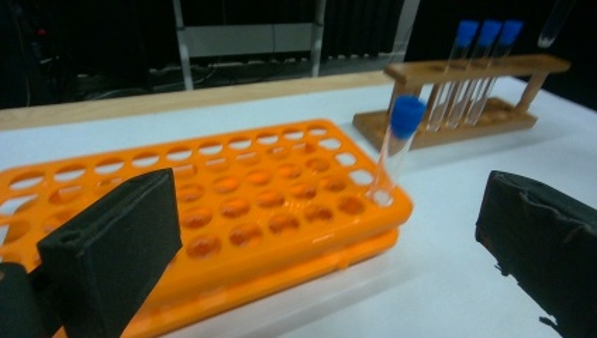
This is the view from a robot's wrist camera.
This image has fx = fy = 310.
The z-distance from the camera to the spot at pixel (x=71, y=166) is 20.2 centimeters.
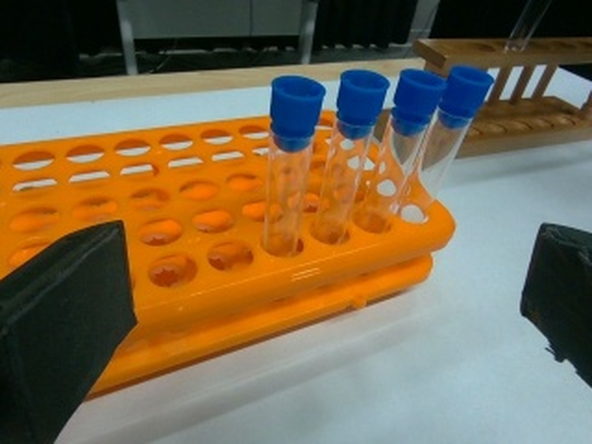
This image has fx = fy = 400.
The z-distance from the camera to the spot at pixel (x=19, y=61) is 153.7 centimeters.
